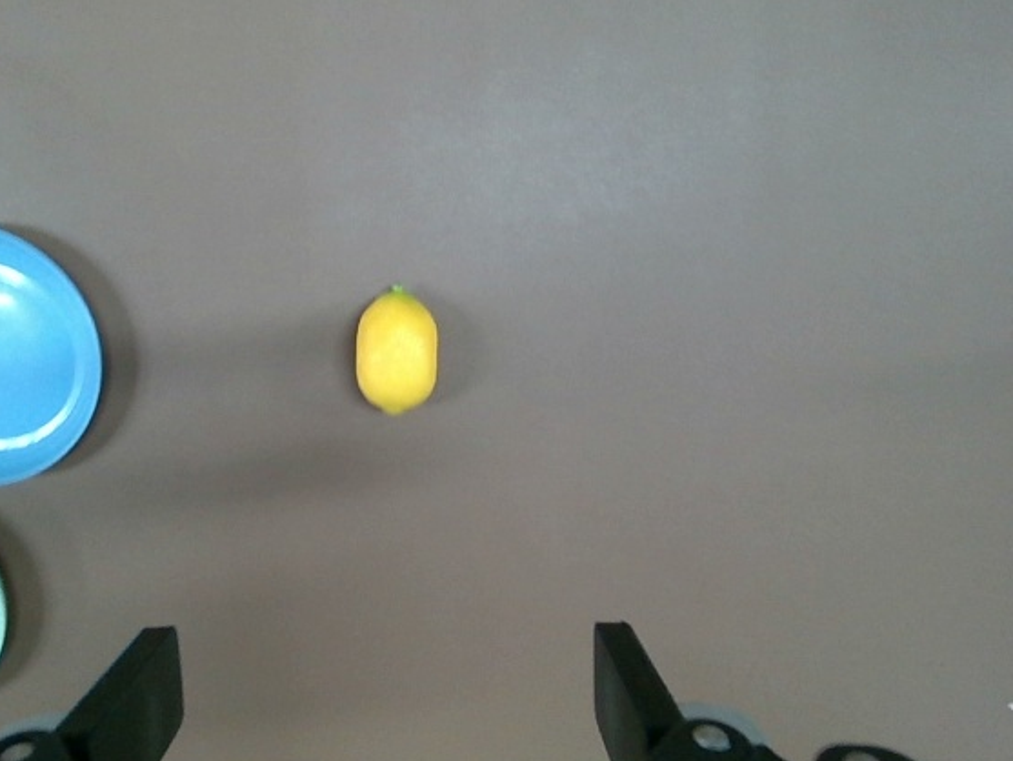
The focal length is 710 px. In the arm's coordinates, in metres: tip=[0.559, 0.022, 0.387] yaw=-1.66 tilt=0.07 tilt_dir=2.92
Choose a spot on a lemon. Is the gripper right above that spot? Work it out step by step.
Lemon: at (399, 352)
Where the gripper would land: (419, 375)
Error right in the image ≈ -0.014 m
Error up in the image ≈ 0.017 m
Image right, in the arm's axes = (cos(yaw), sin(yaw)) = (cos(-1.66), sin(-1.66)) = (-0.089, -0.996)
Image up, in the arm's axes = (-sin(yaw), cos(yaw)) = (0.996, -0.089)
Move = error right · image right + error up · image up = -0.014 · (-0.089, -0.996) + 0.017 · (0.996, -0.089) = (0.018, 0.012) m
Target = tip + move = (0.559, 0.022) + (0.018, 0.012) = (0.577, 0.034) m
Distance to move = √(0.018² + 0.012²) = 0.022 m
Lined up (within 0.02 m)? 0.022 ≥ 0.02, so no
